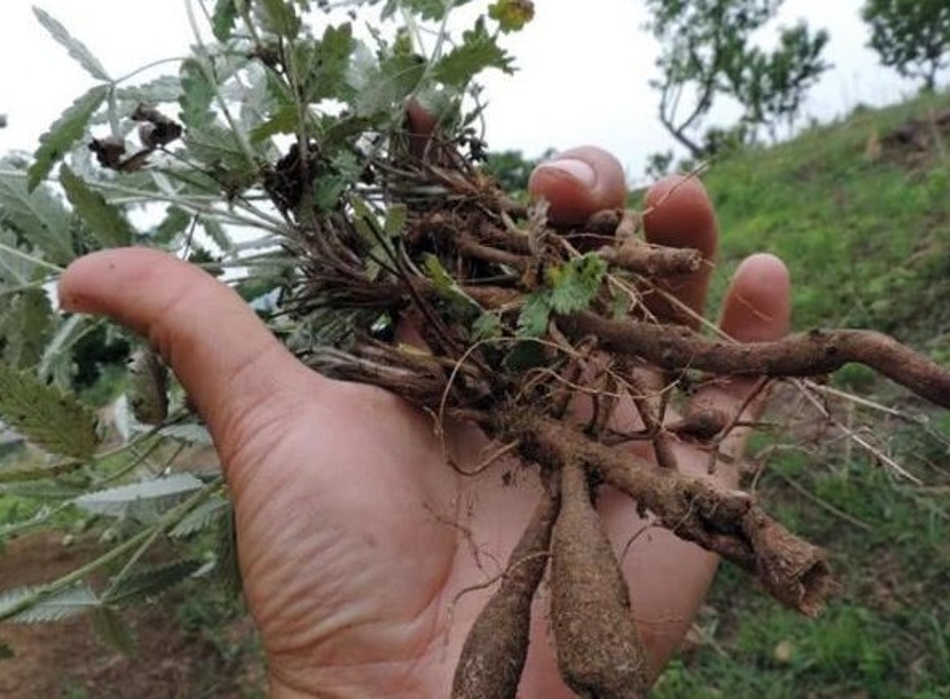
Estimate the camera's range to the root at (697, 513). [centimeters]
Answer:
27.1 cm
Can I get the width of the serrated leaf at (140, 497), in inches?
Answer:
0.3 in
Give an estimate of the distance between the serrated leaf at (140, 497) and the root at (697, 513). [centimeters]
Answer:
12.6 cm
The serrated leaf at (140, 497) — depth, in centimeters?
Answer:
33.3 cm
